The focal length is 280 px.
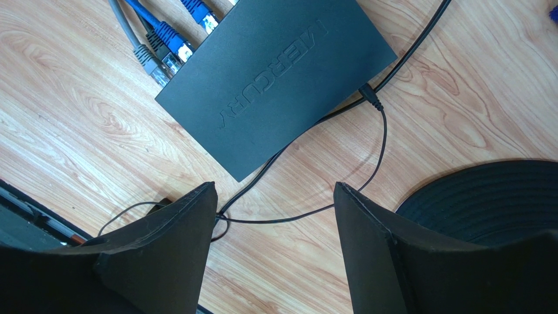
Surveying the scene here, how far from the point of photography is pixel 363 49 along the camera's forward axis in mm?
188

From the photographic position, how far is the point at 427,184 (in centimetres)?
24.6

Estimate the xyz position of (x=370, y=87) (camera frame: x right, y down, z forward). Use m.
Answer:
(0.070, -0.050, 0.207)

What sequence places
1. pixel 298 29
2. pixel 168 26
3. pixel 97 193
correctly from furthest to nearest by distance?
pixel 97 193, pixel 168 26, pixel 298 29

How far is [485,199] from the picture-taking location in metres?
0.23

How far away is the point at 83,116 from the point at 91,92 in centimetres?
2.9

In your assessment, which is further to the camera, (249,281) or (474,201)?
(249,281)

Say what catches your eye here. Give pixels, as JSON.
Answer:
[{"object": "thin black power cord", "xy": [370, 97]}]

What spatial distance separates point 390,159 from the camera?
0.801 feet

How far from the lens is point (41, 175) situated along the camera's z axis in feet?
1.04

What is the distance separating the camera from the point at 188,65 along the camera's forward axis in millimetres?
211

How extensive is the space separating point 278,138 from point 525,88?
0.611 ft

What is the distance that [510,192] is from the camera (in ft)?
0.76

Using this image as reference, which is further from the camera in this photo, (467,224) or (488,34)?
(467,224)

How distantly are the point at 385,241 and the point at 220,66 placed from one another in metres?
0.17

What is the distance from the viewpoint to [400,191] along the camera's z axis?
0.838 ft

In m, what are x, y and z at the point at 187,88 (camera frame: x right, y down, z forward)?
(-0.069, -0.053, 0.219)

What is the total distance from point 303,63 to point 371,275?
0.492ft
